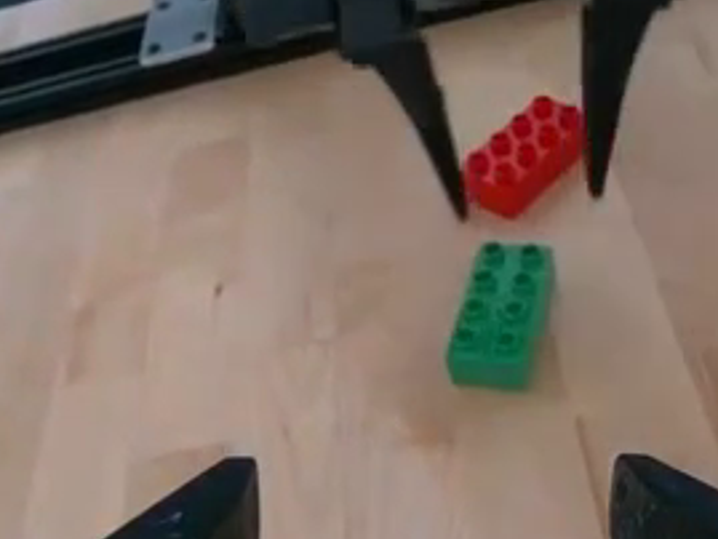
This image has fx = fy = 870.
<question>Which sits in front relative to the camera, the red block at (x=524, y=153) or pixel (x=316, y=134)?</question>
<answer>The red block at (x=524, y=153)</answer>
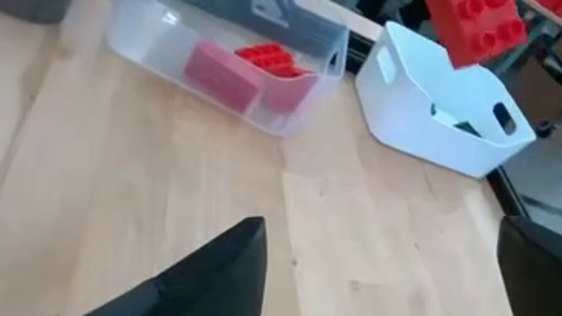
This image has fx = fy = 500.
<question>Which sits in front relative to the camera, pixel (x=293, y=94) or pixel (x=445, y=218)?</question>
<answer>Pixel (x=293, y=94)</answer>
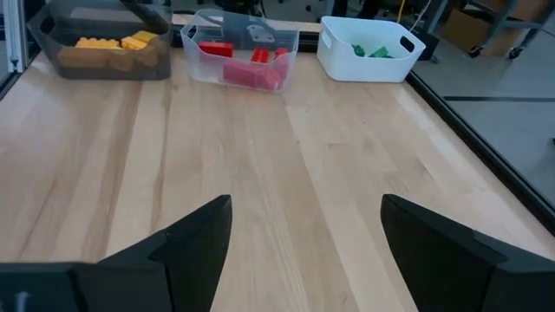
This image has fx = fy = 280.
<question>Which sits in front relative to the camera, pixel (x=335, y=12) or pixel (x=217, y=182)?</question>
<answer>Pixel (x=217, y=182)</answer>
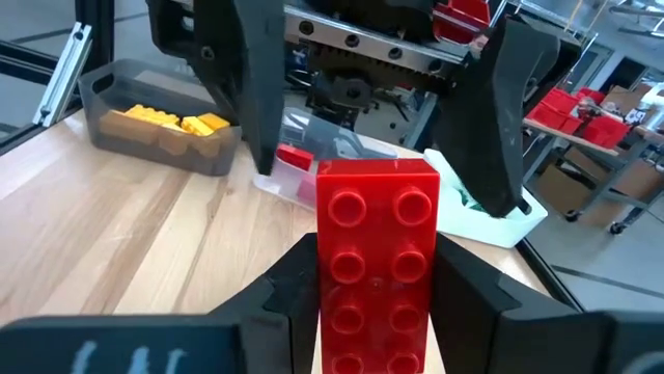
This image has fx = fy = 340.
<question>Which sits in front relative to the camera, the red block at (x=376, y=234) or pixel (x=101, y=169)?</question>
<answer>The red block at (x=376, y=234)</answer>
